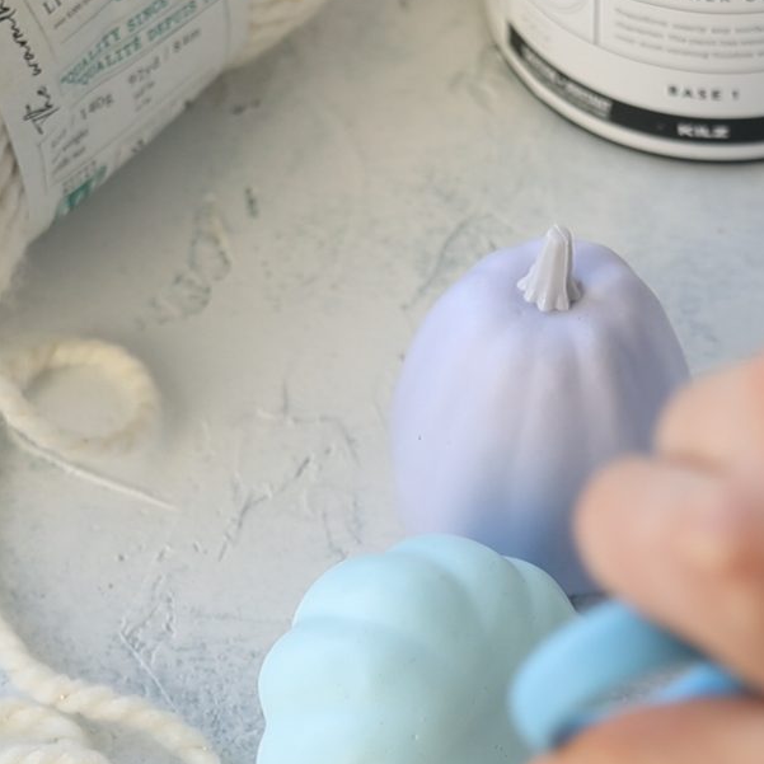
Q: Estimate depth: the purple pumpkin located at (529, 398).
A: 0.588 m from the camera.
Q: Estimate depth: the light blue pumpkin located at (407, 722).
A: 0.560 m from the camera.
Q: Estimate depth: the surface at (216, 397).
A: 0.662 m from the camera.
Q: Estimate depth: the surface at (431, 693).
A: 0.562 m from the camera.
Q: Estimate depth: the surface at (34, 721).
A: 0.614 m from the camera.
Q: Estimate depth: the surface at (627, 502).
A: 0.397 m from the camera.
